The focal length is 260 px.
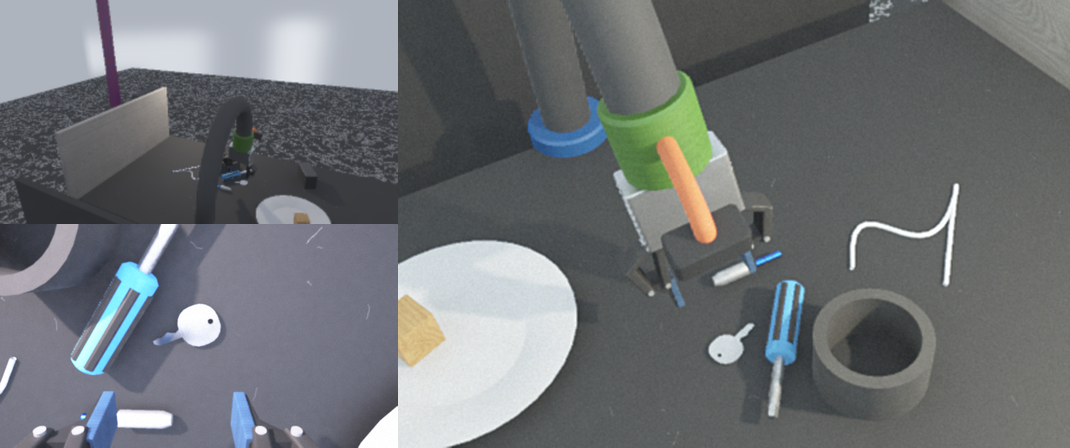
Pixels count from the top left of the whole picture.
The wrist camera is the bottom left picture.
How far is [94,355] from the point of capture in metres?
0.17

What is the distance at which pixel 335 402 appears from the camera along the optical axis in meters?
0.19

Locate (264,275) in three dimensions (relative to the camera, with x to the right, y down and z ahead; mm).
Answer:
(42, -39, 170)

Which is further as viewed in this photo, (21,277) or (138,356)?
(138,356)

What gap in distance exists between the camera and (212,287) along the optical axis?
0.576 ft

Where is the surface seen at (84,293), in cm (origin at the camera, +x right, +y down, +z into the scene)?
(-8.0, -3.0, 18.5)

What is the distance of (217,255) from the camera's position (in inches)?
6.70

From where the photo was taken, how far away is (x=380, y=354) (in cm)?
17.6

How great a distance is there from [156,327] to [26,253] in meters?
0.10

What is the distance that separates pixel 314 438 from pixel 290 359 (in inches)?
2.59

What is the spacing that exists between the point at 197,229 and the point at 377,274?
0.377 ft

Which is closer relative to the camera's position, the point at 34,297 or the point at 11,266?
the point at 11,266

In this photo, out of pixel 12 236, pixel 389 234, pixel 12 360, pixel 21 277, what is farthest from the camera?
pixel 12 360

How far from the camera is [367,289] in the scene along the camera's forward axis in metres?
0.17

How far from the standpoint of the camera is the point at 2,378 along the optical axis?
21.0cm

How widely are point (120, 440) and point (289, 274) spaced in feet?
0.59

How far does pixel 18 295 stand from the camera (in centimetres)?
19.1
